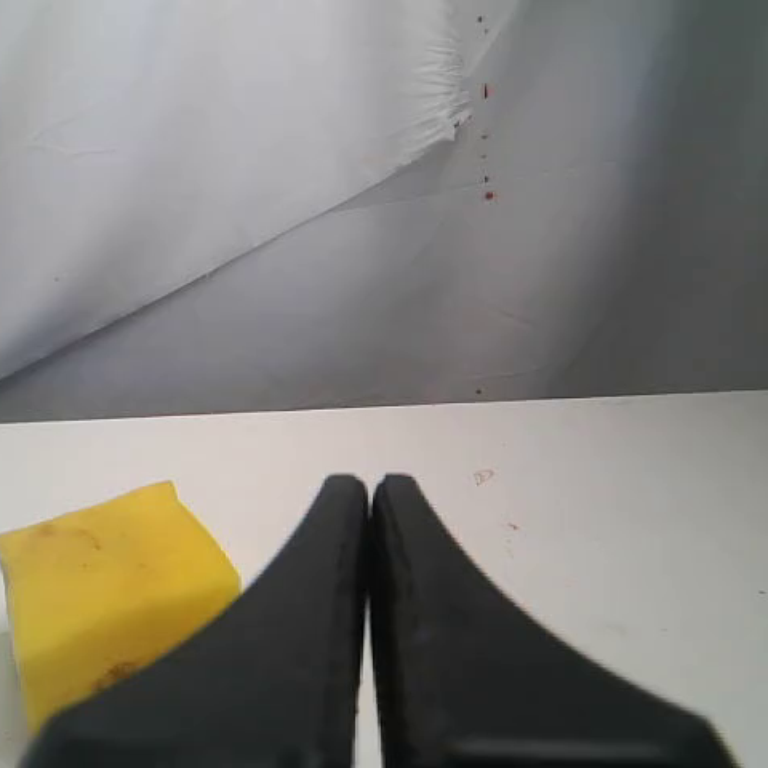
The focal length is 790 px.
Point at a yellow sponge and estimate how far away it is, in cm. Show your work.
Location: (111, 602)
Edge pixels: (13, 636), (199, 522)
Span in the image = √((199 - 13)² + (636 - 522)²) = 218 px
Physical span ≈ 10.7 cm
Depth = focal length × physical span / span in the image = 790 × 10.7 / 218 = 38.8 cm
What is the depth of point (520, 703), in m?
0.064
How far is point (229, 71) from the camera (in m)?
0.781
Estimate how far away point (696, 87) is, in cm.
78.3
